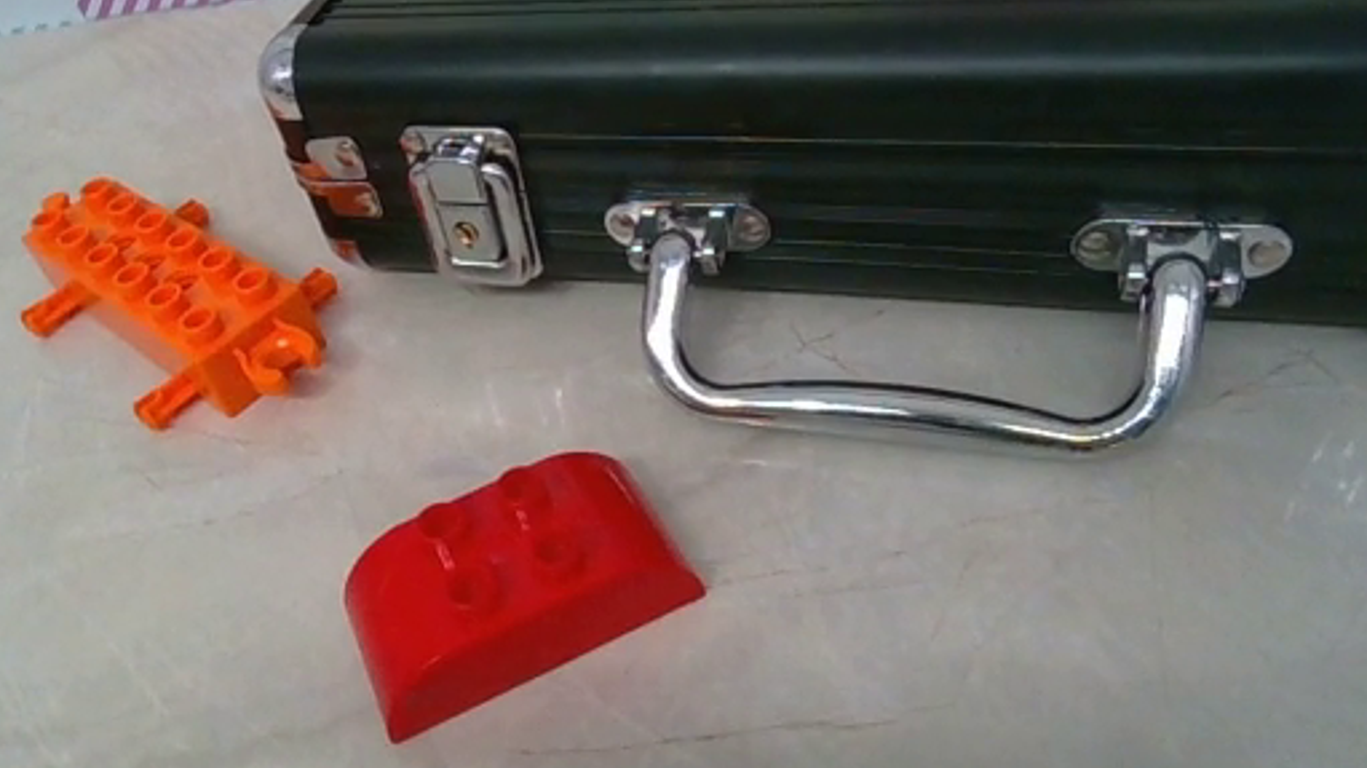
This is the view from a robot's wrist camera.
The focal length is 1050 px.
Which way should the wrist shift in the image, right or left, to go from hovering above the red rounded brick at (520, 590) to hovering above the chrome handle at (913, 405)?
right
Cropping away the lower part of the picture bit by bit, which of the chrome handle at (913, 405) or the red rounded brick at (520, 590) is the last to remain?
the chrome handle
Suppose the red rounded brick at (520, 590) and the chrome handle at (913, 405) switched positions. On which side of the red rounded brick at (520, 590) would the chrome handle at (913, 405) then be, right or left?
left
